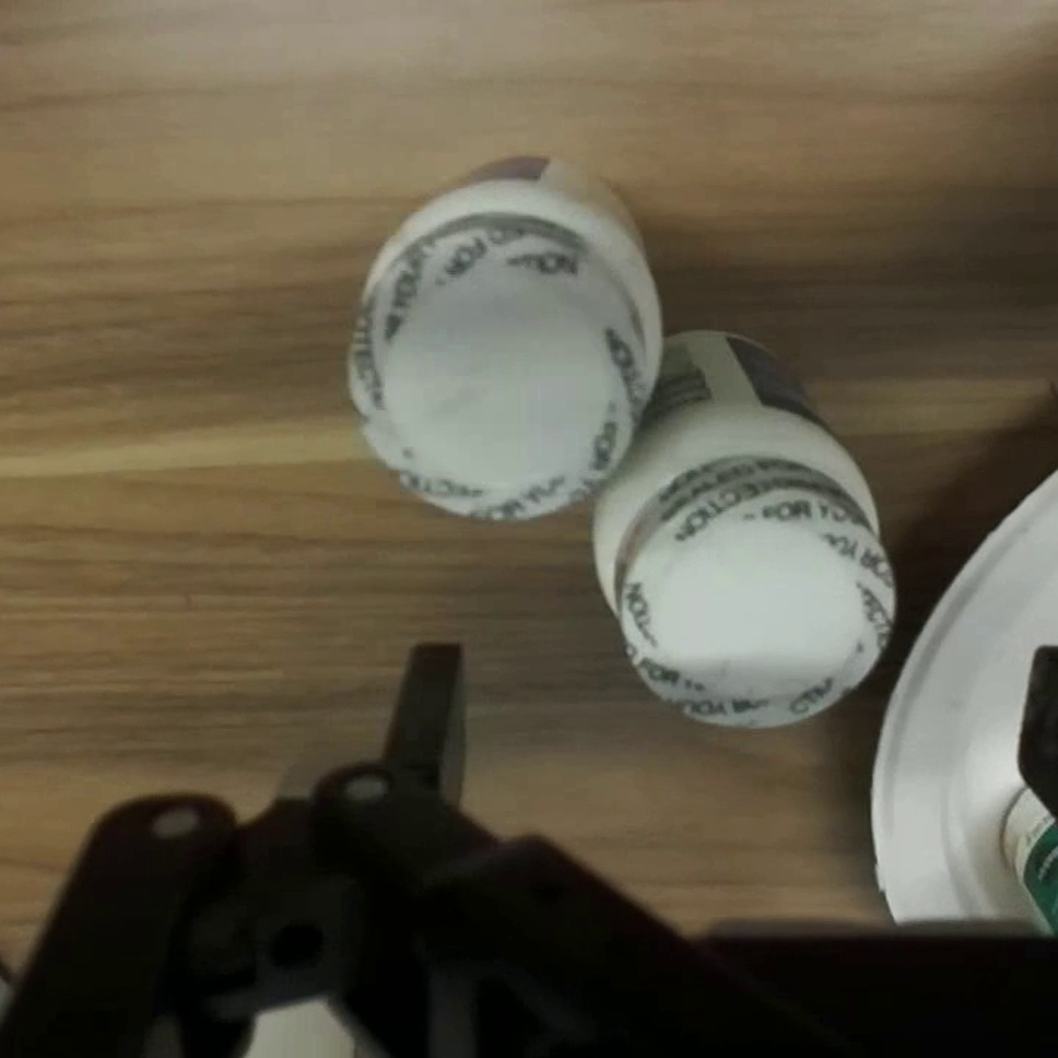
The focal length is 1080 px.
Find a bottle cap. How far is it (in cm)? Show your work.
Position in the image: (753, 578)
Opposite edges: (718, 460), (790, 722)
Size in the image = sqrt((790 - 718)^2 + (722 - 460)^2) = 272 px
Actual size: about 4.1 cm
Distance from the camera = focal length * actual size / size in the image = 1080 * 4.1 / 272 = 16.3 cm
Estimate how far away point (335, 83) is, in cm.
20.5
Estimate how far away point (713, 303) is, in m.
0.220
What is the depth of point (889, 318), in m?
0.220
